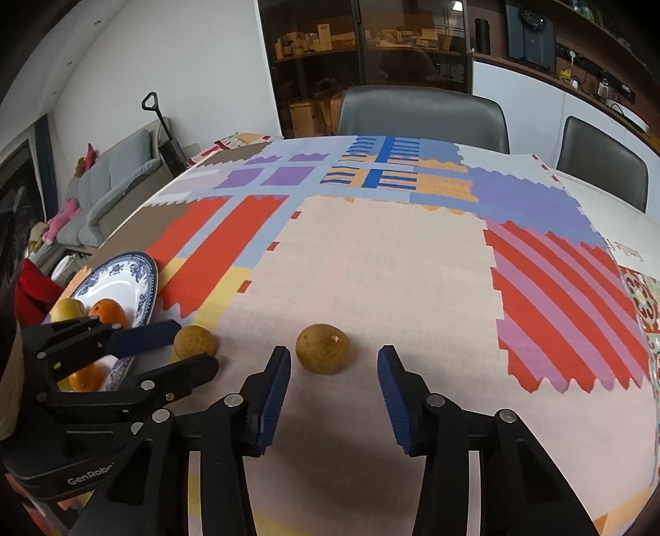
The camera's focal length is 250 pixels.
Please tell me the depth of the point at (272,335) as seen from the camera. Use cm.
Maybe 16 cm.
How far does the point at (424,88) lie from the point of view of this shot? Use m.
It's roughly 0.40 m from the lens.
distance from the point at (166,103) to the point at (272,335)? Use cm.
About 215 cm apart.
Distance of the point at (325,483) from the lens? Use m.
It's about 0.10 m away.
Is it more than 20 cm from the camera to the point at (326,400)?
No.
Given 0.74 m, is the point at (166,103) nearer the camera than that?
No.
